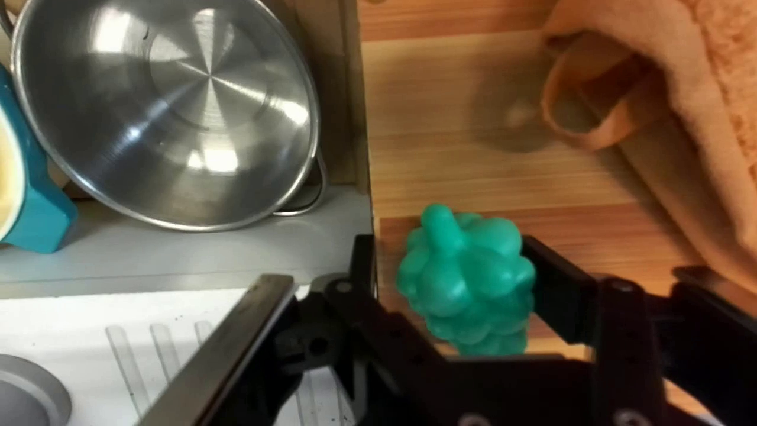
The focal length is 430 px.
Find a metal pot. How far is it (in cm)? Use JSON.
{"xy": [171, 118], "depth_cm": 21.8}
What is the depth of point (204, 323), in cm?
17.9
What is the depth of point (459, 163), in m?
0.15
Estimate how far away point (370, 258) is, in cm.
13.8
